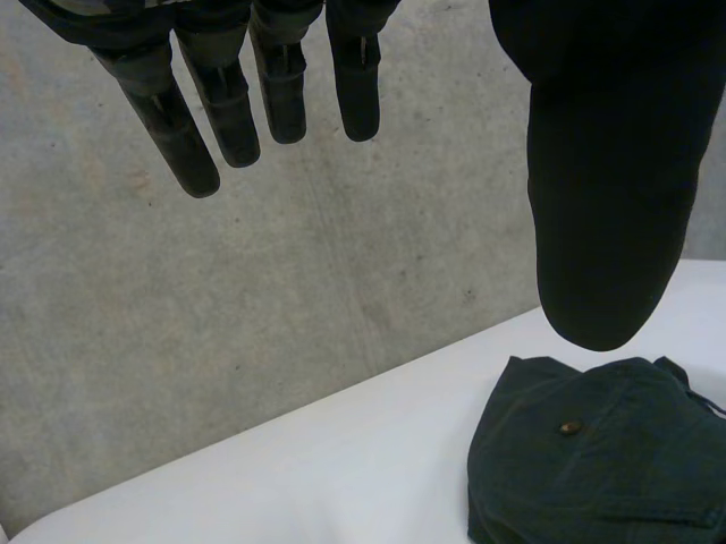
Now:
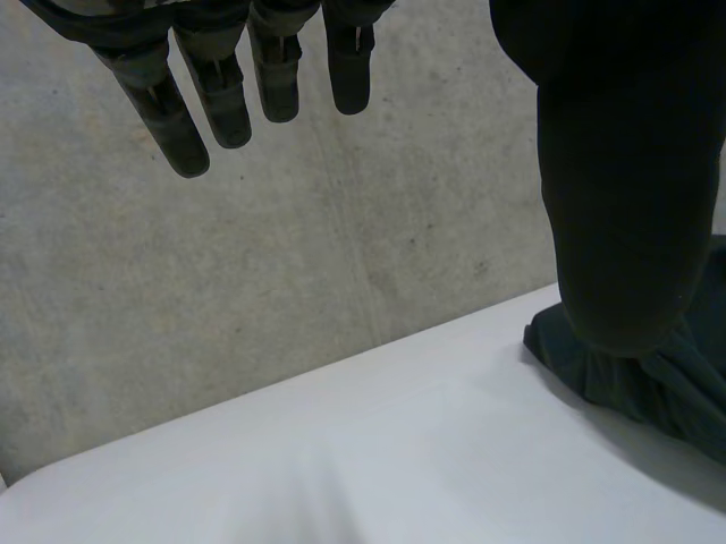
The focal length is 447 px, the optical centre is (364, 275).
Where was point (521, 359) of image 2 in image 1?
hidden
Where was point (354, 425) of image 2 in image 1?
[358, 461]
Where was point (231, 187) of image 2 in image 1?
[227, 229]
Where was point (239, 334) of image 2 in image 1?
[239, 372]
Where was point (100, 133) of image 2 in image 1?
[97, 182]
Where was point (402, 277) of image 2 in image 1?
[394, 308]
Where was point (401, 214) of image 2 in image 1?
[391, 248]
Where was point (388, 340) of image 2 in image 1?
[383, 370]
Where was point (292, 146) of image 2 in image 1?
[284, 188]
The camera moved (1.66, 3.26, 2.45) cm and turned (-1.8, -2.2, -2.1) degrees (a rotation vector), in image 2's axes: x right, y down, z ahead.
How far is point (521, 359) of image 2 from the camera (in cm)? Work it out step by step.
Match in image 1: hidden, so can't triangulate
Depth ≈ 56.6 cm
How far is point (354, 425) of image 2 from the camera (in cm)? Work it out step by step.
Match in image 1: (358, 461)
Lens distortion: small
Without the rotation = (358, 461) rotated by (1.8, 2.2, 2.1) degrees = (369, 445)
Parallax in y = 445 − 425 = 20 px
Pixels from centre = 445 − 275 = 170 px
Depth = (focal length × move down − pixels from centre × move ahead) / parallax = (447 × 3.26 − 170 × 2.45) / 20 = (1457.22 − 416.5) / 20 = 1040.72 / 20 = 52.0 cm
